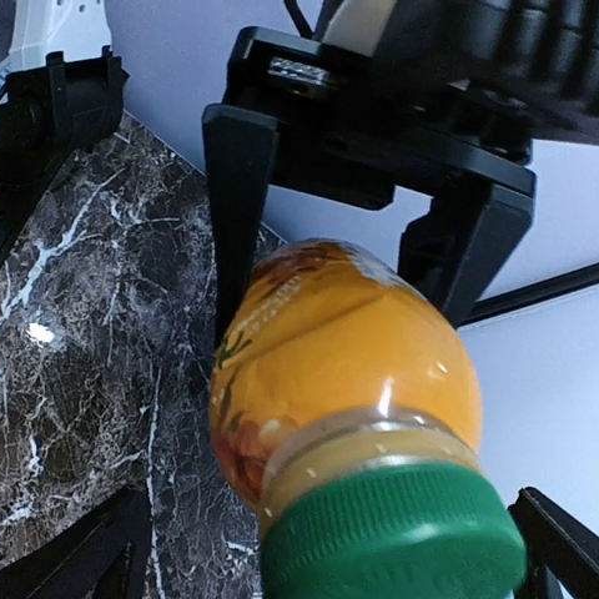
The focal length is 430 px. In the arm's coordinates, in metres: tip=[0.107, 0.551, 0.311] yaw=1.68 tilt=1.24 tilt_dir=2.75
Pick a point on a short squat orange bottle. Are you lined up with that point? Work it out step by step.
Short squat orange bottle: at (347, 406)
Going straight down, the gripper lands at: (14, 486)
Gap right in the image ≈ -0.028 m, after correcting for the viewing angle (in raw pixels, the point is right of the landing spot)
Gap up in the image ≈ 0.017 m
Image right, in the arm's axes = (cos(yaw), sin(yaw)) = (cos(1.68), sin(1.68)) = (-0.109, 0.994)
Image up, in the arm's axes = (-sin(yaw), cos(yaw)) = (-0.994, -0.109)
Move = gap right × image right + gap up × image up = -0.028 × (-0.109, 0.994) + 0.017 × (-0.994, -0.109) = (-0.014, -0.030) m
Goal = tip + move = (0.107, 0.551) + (-0.014, -0.030) = (0.093, 0.521) m
Distance to move = √((-0.014)² + (-0.030)²) = 0.033 m
Lined up (within 0.02 m)? 0.033 ≥ 0.02, so no
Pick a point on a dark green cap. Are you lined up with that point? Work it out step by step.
Dark green cap: at (419, 530)
Going straight down, the gripper lands at: (14, 486)
Gap right in the image ≈ -0.039 m, after correcting for the viewing angle (in raw pixels, the point is right of the landing spot)
Gap up in the image ≈ -0.004 m
Image right, in the arm's axes = (cos(yaw), sin(yaw)) = (cos(1.68), sin(1.68)) = (-0.109, 0.994)
Image up, in the arm's axes = (-sin(yaw), cos(yaw)) = (-0.994, -0.109)
Move = gap right × image right + gap up × image up = -0.039 × (-0.109, 0.994) + (-0.004) × (-0.994, -0.109) = (0.008, -0.038) m
Goal = tip + move = (0.107, 0.551) + (0.008, -0.038) = (0.115, 0.513) m
Distance to move = √(0.008² + (-0.038)²) = 0.039 m
Lined up (within 0.02 m)? 0.039 ≥ 0.02, so no
